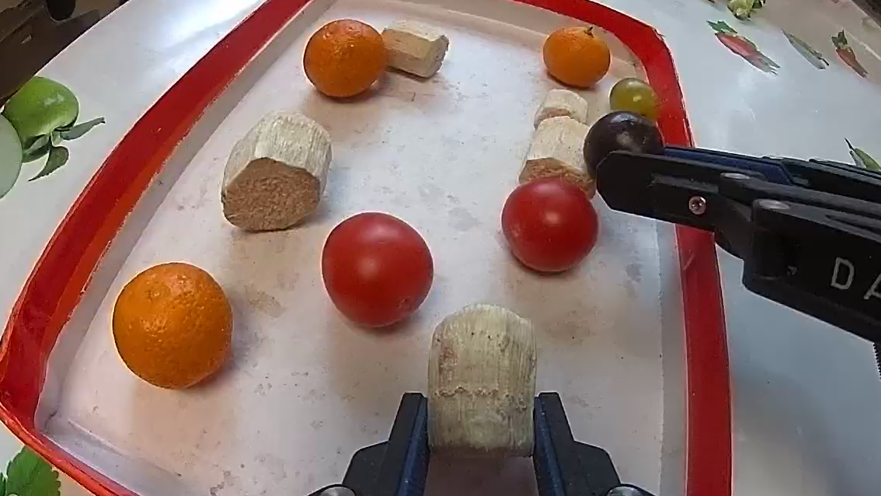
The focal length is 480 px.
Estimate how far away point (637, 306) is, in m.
0.168
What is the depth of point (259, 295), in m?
0.139
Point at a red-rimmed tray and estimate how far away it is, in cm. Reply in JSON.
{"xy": [707, 399], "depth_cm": 13.0}
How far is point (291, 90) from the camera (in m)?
0.194
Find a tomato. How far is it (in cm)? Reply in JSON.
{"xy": [375, 263], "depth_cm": 12.4}
